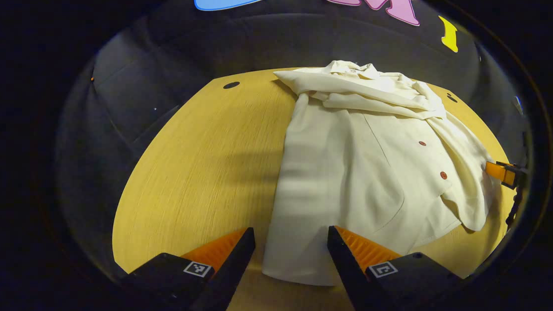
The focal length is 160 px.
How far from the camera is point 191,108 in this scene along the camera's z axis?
1.241 feet

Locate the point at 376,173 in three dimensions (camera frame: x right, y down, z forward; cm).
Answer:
(11.9, 2.3, 16.1)

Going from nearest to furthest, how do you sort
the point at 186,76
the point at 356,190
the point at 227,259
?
the point at 227,259
the point at 356,190
the point at 186,76

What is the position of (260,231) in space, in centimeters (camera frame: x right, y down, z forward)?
(-1.8, 8.8, 14.6)

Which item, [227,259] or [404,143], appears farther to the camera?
[404,143]

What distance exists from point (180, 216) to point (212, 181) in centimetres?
7.3

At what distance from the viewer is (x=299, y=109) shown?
26.1cm

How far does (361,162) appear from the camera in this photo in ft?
0.566

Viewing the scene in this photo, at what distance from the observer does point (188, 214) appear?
16.9 centimetres

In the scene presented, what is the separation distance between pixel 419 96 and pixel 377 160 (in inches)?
10.28

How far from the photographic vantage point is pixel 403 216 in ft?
0.388

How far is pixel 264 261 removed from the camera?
0.390 feet

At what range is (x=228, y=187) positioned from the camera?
0.621ft

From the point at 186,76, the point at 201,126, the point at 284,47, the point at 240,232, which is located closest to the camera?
the point at 240,232

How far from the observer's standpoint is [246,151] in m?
0.227

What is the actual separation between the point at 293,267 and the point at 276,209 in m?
0.071

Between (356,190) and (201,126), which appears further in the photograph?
(201,126)

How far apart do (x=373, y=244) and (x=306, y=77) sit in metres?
0.333

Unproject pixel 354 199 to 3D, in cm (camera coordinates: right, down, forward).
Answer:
(8.0, 5.1, 14.5)

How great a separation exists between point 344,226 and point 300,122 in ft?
0.595

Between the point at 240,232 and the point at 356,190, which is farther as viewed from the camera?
the point at 356,190

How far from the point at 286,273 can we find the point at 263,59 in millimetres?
609

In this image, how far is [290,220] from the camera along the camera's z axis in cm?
14.4
